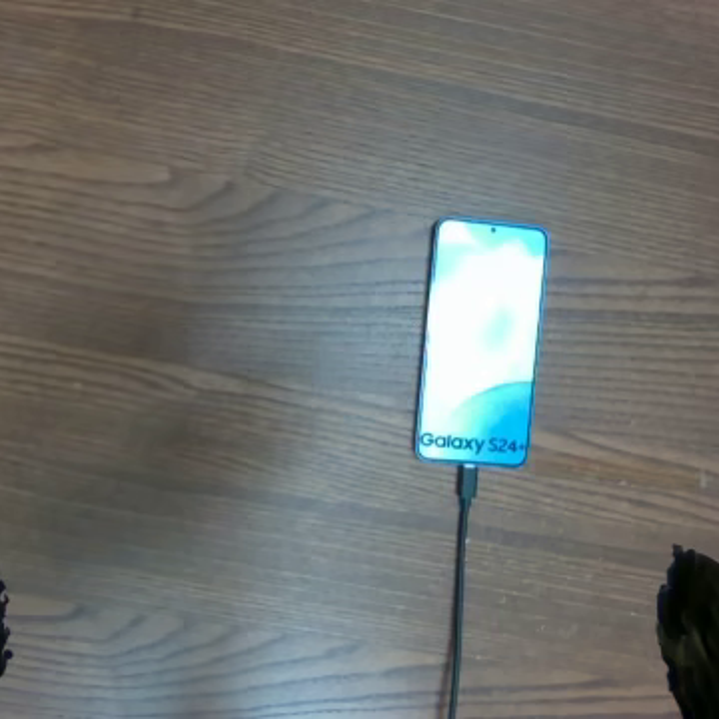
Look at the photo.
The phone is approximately 72 millimetres in width.
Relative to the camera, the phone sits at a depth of 421 millimetres.
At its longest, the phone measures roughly 156 millimetres.
